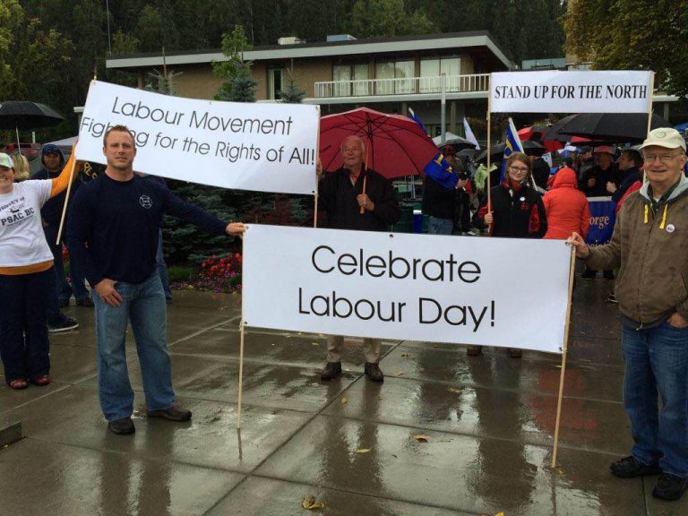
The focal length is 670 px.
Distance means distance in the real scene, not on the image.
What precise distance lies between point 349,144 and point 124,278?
2.13 meters

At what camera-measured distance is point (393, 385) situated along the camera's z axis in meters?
5.59

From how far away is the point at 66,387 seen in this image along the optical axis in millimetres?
5562

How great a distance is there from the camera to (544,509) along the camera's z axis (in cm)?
360

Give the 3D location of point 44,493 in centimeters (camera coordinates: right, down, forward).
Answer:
(-170, 133, 378)

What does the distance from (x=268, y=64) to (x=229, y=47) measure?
930cm

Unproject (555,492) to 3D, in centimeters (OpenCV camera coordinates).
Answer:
(120, 133, 379)

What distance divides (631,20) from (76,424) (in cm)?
2127

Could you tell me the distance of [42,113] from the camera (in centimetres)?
1274

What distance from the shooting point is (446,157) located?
11859 millimetres

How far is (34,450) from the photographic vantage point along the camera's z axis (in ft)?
14.3

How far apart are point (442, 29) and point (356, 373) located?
74.0 meters

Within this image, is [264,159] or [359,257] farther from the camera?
[264,159]

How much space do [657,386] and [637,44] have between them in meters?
20.1

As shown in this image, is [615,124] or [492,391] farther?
[615,124]

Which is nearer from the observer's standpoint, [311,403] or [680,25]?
[311,403]

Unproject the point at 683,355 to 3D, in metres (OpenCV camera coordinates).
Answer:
(1.81, 0.52, 3.56)

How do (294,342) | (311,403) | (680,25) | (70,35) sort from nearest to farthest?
(311,403)
(294,342)
(680,25)
(70,35)

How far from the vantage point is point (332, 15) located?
67562mm

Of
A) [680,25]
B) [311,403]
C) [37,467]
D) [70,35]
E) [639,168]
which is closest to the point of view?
[37,467]

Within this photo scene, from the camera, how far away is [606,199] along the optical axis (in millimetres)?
9828

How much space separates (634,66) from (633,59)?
231mm

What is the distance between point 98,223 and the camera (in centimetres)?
441
